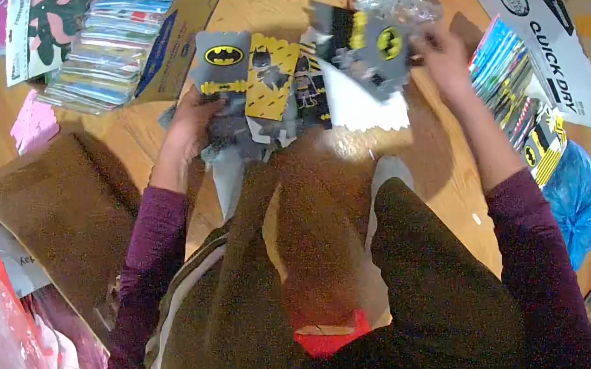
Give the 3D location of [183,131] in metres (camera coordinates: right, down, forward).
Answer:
(-0.151, -0.075, 0.363)

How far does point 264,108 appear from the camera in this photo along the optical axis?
0.448 meters

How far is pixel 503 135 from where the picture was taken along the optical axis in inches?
10.96

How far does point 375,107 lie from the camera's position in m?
0.512

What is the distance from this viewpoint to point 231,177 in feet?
1.722

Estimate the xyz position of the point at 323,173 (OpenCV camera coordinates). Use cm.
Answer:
(5.5, -2.1, 55.7)

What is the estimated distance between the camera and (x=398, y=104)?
1.693ft

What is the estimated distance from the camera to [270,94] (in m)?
0.448

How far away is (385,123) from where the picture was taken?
1.718ft

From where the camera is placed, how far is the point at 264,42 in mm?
421

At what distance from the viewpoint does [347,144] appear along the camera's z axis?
1.757 ft
